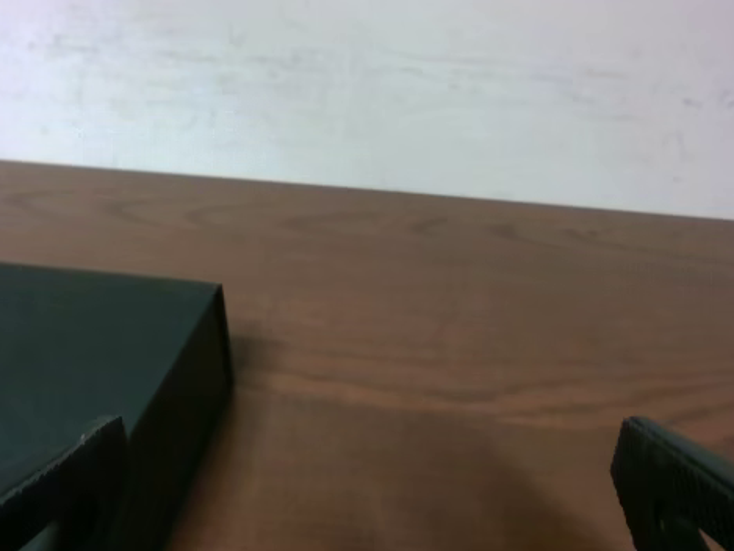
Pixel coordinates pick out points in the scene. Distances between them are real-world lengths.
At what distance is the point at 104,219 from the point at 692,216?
2.161ft

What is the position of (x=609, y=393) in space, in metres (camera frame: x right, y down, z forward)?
(0.167, 0.081, 0.348)

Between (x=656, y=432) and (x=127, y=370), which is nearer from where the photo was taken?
(x=656, y=432)

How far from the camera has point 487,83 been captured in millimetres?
534

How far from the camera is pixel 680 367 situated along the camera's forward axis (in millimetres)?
374

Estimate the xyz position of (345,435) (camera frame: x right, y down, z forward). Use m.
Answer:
(-0.013, 0.097, 0.308)

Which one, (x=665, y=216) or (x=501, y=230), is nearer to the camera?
(x=501, y=230)

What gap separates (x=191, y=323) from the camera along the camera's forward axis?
0.26 metres

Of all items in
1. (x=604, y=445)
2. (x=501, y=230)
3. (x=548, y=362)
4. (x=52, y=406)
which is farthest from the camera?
(x=501, y=230)

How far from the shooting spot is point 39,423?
203mm

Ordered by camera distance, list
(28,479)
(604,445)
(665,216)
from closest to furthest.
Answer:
(28,479) < (604,445) < (665,216)

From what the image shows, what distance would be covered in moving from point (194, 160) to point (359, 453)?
1.462ft

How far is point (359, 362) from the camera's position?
0.36m

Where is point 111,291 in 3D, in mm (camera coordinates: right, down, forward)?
(-141, 9, 280)

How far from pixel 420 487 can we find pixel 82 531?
224mm

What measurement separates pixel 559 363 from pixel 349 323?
159 millimetres

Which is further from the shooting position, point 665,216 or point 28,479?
point 665,216

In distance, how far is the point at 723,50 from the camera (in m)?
0.50

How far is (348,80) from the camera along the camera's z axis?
54.5 cm

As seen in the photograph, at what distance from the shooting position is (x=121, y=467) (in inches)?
3.70

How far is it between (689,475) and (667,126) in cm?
57.5

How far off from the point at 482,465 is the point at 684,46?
0.47 m

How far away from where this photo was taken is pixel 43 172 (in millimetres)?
615
